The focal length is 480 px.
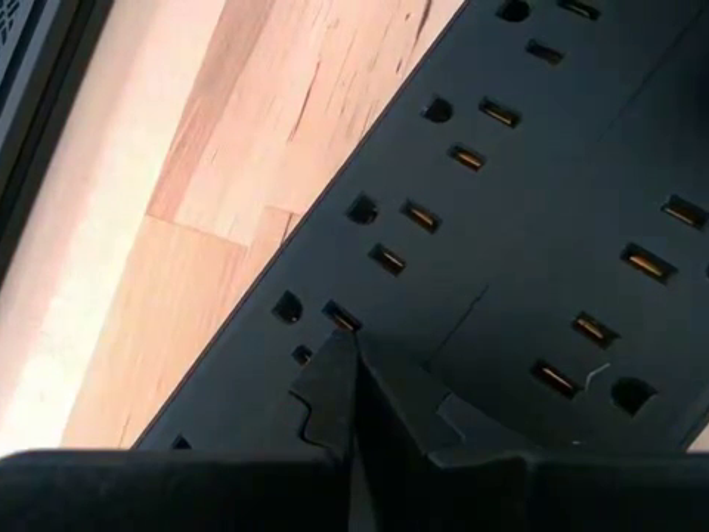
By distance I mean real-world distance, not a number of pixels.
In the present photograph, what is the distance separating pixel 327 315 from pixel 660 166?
72mm

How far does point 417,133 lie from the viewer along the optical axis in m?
0.108

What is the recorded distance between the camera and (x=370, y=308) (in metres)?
0.104

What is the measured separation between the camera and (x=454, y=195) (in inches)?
4.08

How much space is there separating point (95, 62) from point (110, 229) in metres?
0.064

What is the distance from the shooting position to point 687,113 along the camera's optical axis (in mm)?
97

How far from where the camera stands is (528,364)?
0.095m

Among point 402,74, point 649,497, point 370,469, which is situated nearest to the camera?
point 649,497

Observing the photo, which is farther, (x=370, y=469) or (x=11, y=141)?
(x=11, y=141)

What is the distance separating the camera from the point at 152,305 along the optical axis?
0.145 m

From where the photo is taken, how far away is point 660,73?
99 mm

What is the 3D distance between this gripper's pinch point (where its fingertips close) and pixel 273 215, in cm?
5.3

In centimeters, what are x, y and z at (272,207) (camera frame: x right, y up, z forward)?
(-2.5, 1.7, 14.1)

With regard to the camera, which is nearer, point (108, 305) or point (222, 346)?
point (222, 346)

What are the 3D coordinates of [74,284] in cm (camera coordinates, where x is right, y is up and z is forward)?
(-9.4, -0.6, 15.3)

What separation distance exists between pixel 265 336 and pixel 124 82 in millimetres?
113

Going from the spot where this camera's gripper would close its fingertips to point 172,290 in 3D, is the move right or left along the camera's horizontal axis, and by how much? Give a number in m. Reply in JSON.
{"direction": "left", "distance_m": 0.058}

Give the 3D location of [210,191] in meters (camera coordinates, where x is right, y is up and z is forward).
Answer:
(-0.045, 0.023, 0.147)

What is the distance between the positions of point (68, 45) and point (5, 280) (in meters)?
0.090

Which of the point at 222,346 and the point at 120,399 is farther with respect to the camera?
the point at 120,399

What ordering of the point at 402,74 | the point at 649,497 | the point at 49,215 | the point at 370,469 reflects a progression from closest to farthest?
1. the point at 649,497
2. the point at 370,469
3. the point at 402,74
4. the point at 49,215

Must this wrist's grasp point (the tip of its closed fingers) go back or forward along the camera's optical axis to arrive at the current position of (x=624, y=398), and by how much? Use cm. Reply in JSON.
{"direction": "back", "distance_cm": 1.9}

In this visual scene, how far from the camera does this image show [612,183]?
3.83 inches

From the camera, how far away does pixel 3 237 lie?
0.163 metres

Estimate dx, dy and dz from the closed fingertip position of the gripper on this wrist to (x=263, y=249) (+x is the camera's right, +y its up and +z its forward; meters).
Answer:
(-0.028, 0.025, 0.030)

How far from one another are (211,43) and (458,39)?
0.087m
